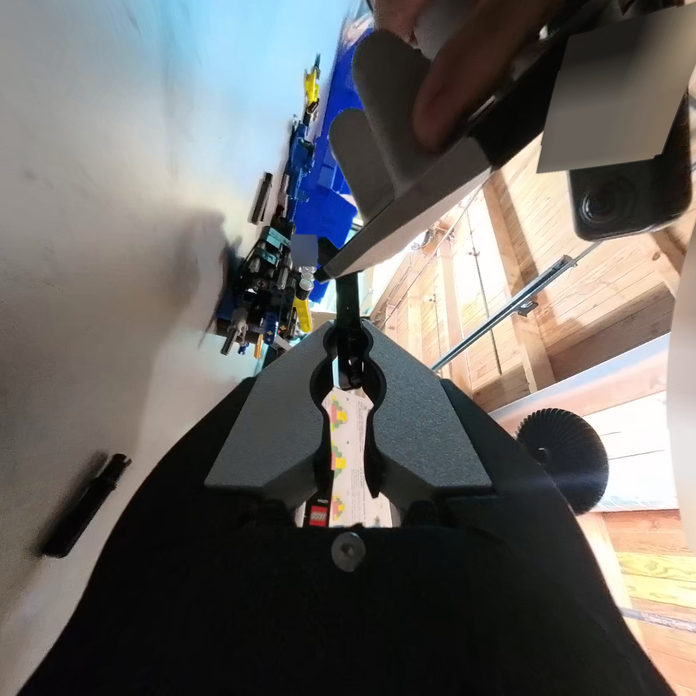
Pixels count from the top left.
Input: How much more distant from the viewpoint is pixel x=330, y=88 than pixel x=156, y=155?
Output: 55.8 centimetres
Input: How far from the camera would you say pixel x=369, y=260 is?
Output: 11.2 centimetres
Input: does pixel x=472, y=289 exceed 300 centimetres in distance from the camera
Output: yes
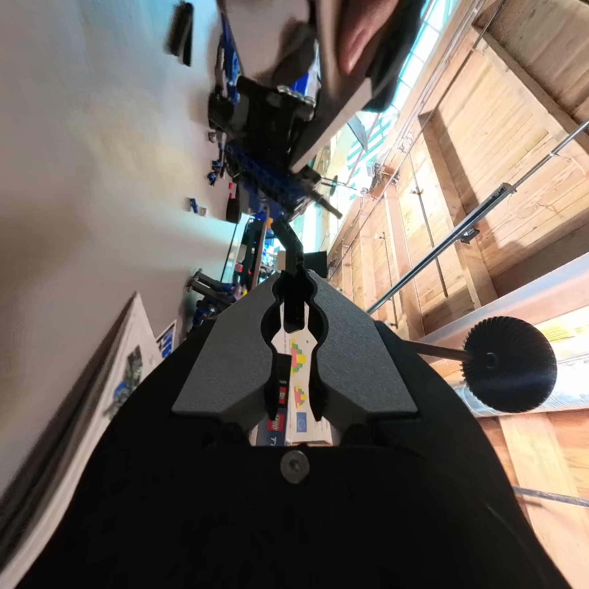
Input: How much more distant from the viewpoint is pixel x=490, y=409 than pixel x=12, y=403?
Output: 175.8 centimetres
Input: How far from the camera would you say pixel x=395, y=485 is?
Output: 4.7 centimetres
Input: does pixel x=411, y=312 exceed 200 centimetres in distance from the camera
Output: yes
